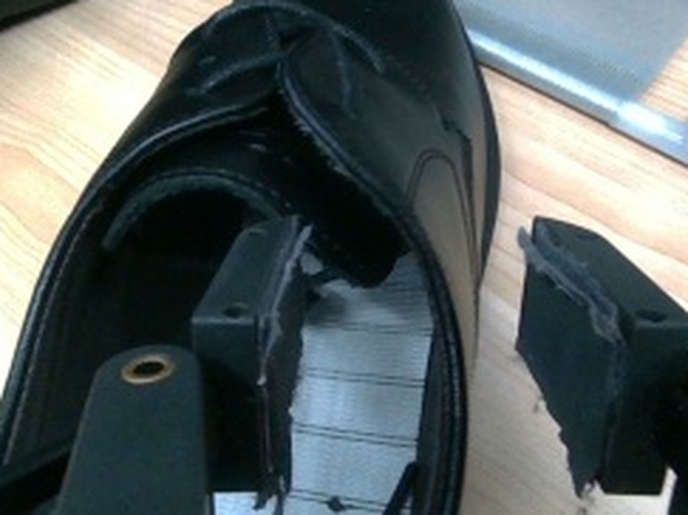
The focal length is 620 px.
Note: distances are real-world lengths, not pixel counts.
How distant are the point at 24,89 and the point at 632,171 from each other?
0.249 meters

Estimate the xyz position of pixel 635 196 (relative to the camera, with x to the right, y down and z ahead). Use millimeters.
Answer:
(104, -22, 217)

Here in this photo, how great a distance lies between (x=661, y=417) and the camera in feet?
0.249

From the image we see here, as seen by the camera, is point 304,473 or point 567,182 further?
point 567,182

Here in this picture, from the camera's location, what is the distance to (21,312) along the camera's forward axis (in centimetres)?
21.0

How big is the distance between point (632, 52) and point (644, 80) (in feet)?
0.051

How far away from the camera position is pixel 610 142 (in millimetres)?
229

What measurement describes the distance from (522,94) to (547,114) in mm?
14

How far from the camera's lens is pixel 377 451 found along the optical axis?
0.173 metres

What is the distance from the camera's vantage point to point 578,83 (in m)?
0.235

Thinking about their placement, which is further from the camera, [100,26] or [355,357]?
[100,26]

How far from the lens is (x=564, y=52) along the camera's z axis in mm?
248

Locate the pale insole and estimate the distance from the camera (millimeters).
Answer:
(363, 440), 174 millimeters

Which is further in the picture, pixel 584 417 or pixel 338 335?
pixel 338 335

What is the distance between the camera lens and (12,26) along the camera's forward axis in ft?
0.925

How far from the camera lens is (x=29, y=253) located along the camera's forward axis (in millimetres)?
221

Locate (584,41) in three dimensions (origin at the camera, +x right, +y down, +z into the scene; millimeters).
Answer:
(100, -90, 250)
